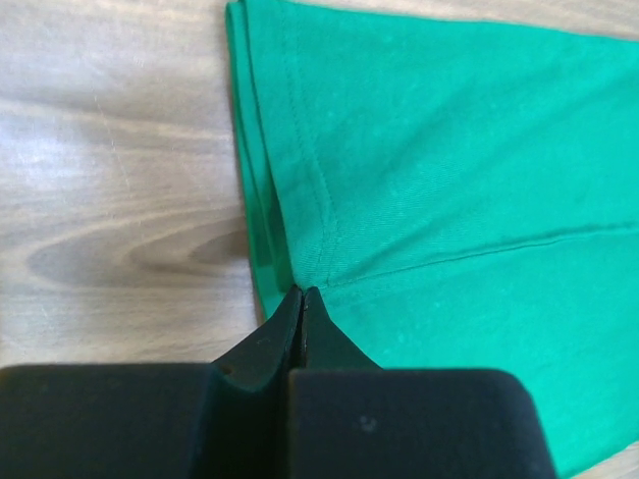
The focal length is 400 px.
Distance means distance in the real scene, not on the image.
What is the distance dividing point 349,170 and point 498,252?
0.379ft

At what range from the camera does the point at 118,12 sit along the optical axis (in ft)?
0.456

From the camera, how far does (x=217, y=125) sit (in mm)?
161

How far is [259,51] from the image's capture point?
158 millimetres

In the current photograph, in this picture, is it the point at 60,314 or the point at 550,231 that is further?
the point at 550,231

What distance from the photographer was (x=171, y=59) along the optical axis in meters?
0.149

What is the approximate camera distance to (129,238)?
157 millimetres

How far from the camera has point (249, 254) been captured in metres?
0.179

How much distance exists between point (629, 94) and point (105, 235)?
0.316 m

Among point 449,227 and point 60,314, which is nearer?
point 60,314

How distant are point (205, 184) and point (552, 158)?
0.205 meters

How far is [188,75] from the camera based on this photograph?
0.153 m

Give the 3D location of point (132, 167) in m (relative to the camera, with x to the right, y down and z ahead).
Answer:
(-0.071, -0.027, 0.152)

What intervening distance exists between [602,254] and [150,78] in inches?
12.21

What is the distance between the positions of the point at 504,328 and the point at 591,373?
127 mm

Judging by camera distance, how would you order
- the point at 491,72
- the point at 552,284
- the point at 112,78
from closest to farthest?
1. the point at 112,78
2. the point at 491,72
3. the point at 552,284

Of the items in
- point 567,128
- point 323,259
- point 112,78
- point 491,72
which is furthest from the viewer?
point 567,128

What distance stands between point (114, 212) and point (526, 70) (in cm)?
21.8

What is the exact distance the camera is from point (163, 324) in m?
0.170

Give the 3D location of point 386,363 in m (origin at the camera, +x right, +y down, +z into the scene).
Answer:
(0.038, 0.069, 0.221)

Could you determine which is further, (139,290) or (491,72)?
(491,72)

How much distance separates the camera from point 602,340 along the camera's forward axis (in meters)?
0.314

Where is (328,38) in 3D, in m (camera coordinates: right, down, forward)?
(0.004, -0.085, 0.169)
